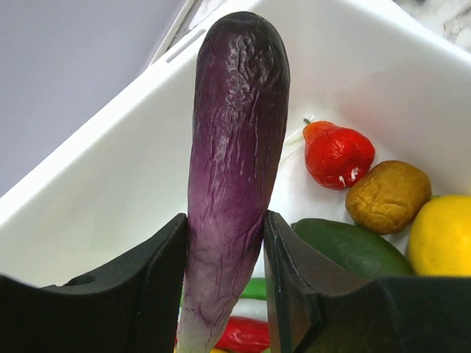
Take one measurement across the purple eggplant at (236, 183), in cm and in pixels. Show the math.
Real span ≈ 3.6 cm
Edge pixels: (189, 180), (273, 186)
Apparent span = √((273 - 189)² + (186 - 180)²) = 84 px
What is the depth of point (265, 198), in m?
0.14
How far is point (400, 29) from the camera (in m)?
0.19
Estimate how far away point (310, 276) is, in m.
0.08
